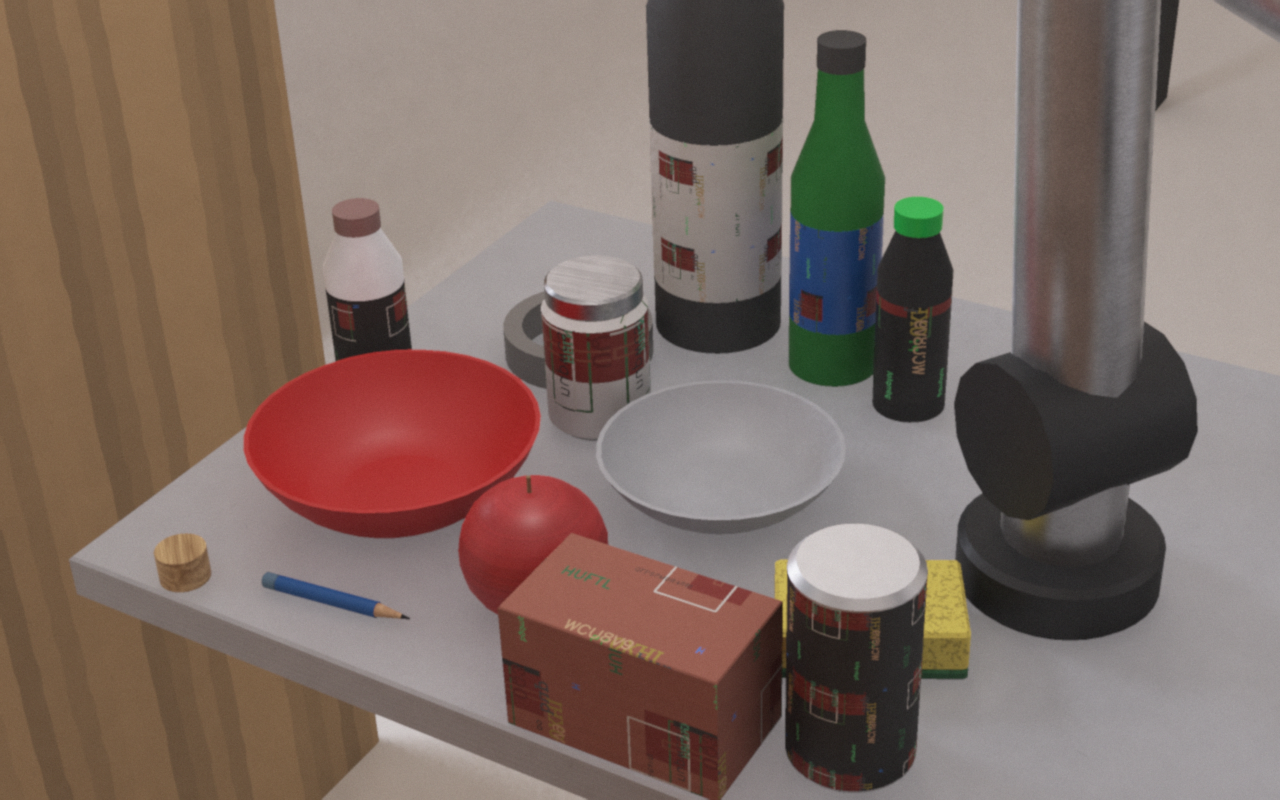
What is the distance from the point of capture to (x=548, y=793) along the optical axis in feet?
6.321

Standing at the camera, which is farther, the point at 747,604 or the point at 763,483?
the point at 763,483

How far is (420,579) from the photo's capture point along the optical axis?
3.566 ft

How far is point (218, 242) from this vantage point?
1.574 m

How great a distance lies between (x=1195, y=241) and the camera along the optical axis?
2879 millimetres

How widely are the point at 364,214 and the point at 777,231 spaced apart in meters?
0.276

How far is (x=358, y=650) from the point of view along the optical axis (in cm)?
103.5

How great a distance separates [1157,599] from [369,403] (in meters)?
0.496

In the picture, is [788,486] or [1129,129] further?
[788,486]

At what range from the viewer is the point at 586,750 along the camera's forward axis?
0.959 m

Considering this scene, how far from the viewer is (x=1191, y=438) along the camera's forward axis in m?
0.994

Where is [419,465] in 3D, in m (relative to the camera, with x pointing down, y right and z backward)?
(0.041, -0.138, -1.178)

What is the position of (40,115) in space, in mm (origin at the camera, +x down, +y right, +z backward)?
(-206, -434, -1368)

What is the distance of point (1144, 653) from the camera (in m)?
1.013

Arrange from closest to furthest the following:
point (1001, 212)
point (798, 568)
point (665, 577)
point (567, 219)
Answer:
1. point (798, 568)
2. point (665, 577)
3. point (567, 219)
4. point (1001, 212)

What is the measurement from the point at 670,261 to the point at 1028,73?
400 millimetres

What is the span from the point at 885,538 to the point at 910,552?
1.6 cm
